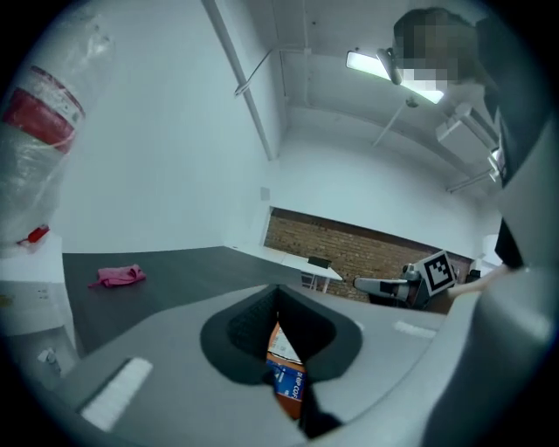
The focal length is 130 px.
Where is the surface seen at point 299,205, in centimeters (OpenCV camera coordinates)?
(34.0, -25.9, 187.6)

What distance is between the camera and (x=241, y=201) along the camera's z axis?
53.63 inches

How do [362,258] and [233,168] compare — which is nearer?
[233,168]

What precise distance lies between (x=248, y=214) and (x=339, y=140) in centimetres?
192.0

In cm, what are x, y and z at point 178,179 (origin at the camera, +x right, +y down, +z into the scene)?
(-51.7, -23.7, 59.8)

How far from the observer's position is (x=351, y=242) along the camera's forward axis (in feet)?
5.986

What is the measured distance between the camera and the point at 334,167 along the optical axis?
1.842 m

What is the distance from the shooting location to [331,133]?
1.911m

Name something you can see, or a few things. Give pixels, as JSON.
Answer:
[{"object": "orange-and-blue packet", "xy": [286, 374]}]

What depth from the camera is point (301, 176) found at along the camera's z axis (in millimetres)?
1903

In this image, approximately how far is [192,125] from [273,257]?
125.2 centimetres

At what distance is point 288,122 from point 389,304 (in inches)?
104.99

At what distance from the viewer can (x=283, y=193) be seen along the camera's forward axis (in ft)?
6.313

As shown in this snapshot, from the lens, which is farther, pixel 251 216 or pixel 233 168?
pixel 251 216

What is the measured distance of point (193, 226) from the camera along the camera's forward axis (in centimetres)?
79.7

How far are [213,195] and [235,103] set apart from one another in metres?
0.742

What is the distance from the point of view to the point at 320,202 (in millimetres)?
1831

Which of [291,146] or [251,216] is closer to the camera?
[251,216]
